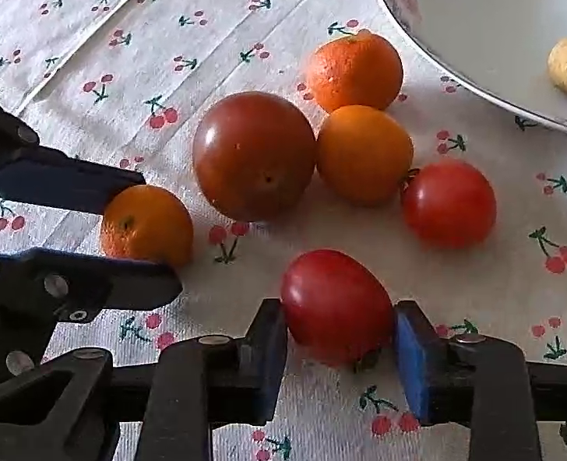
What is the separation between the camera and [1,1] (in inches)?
11.27

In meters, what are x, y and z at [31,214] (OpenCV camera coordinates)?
(-0.099, -0.004, 0.211)

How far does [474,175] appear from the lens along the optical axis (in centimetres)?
16.8

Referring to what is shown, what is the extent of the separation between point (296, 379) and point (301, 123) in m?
0.079

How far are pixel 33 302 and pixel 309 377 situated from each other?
8.2 centimetres

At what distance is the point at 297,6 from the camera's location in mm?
253

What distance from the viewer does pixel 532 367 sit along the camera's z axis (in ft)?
0.307

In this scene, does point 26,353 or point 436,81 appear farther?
point 436,81

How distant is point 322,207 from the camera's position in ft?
0.646

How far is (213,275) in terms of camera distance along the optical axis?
19.1 cm

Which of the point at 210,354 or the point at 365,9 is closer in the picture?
the point at 210,354

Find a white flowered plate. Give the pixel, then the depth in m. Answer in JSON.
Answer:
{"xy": [465, 1], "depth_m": 0.230}

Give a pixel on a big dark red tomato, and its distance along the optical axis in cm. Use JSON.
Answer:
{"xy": [255, 156], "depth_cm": 17.5}

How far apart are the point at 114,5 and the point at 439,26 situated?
0.528ft

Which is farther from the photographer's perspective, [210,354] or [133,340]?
[133,340]

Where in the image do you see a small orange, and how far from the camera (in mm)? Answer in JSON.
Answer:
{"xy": [147, 226], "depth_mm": 175}

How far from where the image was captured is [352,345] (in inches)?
5.61

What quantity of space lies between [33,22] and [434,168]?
0.223 meters

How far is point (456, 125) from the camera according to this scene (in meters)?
0.207

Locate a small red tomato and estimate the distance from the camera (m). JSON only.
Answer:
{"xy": [449, 203], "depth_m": 0.167}

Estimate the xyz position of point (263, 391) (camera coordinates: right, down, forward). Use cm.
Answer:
(-0.4, 2.9, 10.1)
